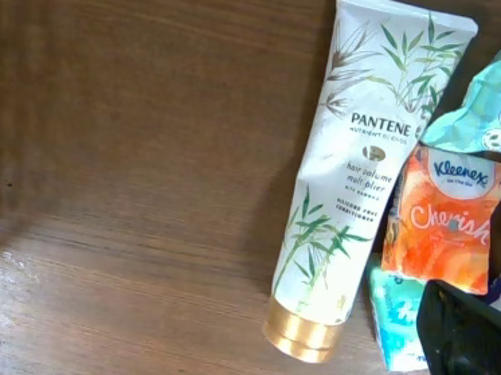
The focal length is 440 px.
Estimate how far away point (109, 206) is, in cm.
30.4
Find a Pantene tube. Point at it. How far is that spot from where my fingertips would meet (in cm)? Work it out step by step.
Where the fingertips would meet: at (202, 307), depth ≈ 9.5 cm
Pantene tube: at (398, 42), depth ≈ 23.5 cm
Forward = object depth − fingertip depth = 23.5 − 9.5 = 14.0 cm
Right of the fingertips ≈ 10.4 cm
Down from the fingertips ≈ -9.4 cm
Straight-line distance = √(forward² + right² + down²) = √(14.0² + 10.4² + (-9.4)²) = 19.8 cm
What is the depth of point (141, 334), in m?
0.326
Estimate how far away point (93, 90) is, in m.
0.285
